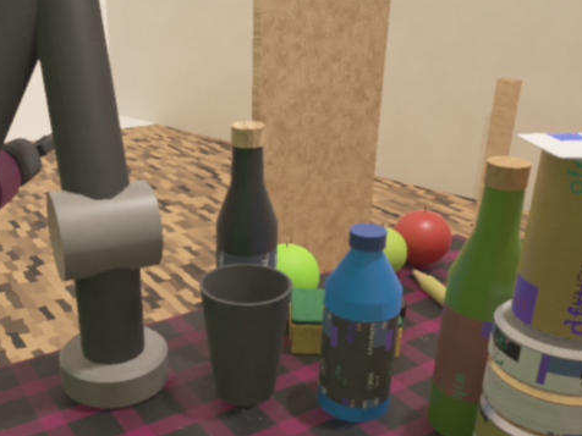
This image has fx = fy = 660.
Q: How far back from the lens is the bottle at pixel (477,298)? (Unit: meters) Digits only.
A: 0.508
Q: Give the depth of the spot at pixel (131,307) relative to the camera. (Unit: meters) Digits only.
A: 0.560
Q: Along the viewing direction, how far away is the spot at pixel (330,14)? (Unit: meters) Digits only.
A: 2.323
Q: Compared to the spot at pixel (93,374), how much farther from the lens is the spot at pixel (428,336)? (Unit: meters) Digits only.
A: 0.158
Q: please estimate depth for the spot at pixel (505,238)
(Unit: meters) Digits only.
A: 0.502
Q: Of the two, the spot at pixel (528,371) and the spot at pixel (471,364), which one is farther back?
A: spot at pixel (471,364)
